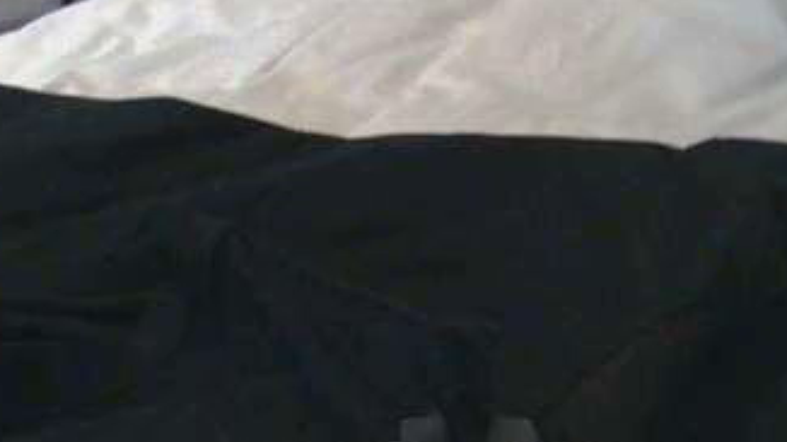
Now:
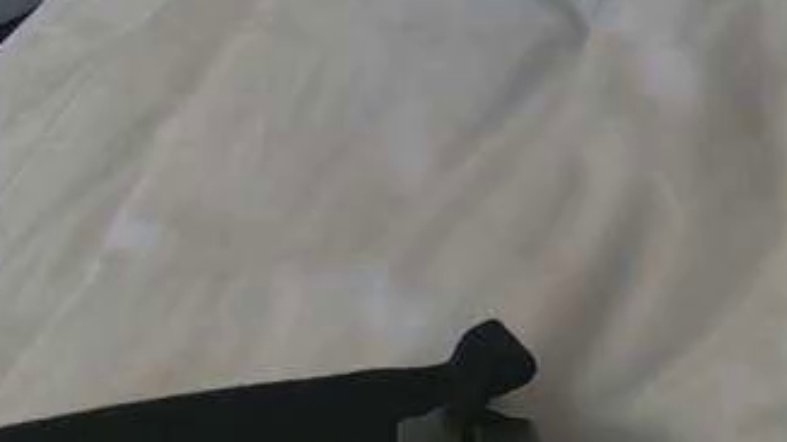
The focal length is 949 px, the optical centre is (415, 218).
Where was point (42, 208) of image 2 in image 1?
[359, 47]
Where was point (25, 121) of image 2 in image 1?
out of view
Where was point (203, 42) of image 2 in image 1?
out of view
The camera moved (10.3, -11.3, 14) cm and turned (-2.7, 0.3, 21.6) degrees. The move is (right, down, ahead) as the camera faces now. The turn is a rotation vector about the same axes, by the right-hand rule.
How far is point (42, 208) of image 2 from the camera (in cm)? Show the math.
In image 1: (359, 47)
Lens distortion: small
Without the rotation = (359, 47) rotated by (2.7, -0.3, -21.6) degrees = (286, 35)
Parallax in x = 286 − 42 = 244 px
Pixels from centre = 286 − 415 = -129 px
Depth = (focal length × move right − pixels from centre × move ahead) / parallax = (949 × 10.3 − (-129) × 14) / 244 = (9774.7 − (-1806)) / 244 = 11580.7 / 244 = 47.5 cm
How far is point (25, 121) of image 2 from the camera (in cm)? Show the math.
In image 1: out of view, so can't triangulate
Depth ≈ 61.2 cm
